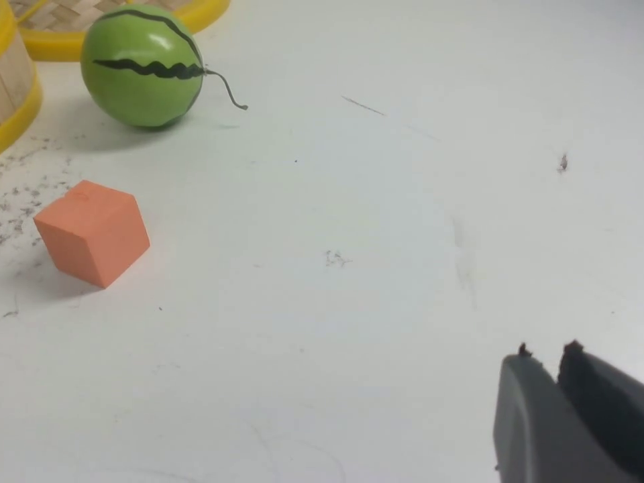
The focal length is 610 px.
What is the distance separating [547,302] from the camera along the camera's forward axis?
0.284 meters

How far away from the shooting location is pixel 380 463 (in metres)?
0.230

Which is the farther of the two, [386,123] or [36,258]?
[386,123]

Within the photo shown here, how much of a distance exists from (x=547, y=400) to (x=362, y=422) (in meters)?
0.159

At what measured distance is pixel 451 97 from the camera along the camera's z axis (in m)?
0.422

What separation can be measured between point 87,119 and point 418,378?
30.5 centimetres

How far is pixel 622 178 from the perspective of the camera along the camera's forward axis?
1.138 feet

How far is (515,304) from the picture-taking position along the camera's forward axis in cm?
28.3

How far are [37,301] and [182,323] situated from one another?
78 mm

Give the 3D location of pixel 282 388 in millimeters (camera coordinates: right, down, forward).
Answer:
(-17, 62, 257)

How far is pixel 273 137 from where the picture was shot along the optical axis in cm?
39.8

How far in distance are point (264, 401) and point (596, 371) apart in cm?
17.3

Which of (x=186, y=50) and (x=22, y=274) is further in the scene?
(x=186, y=50)

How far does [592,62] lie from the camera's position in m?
0.443

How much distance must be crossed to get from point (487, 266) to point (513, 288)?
0.018 m

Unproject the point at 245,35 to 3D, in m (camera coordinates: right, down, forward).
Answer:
(-0.065, -0.173, 0.515)

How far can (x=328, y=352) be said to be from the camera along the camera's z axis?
269 mm

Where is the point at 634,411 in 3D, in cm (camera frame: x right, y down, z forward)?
(4.5, 2.5, 9.0)

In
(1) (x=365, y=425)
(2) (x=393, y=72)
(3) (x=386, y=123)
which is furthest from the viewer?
(2) (x=393, y=72)

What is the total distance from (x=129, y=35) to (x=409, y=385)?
0.260m

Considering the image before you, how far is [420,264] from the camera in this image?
30.6 cm

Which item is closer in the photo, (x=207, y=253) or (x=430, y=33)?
(x=207, y=253)

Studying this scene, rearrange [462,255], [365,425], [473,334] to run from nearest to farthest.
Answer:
[365,425] < [473,334] < [462,255]
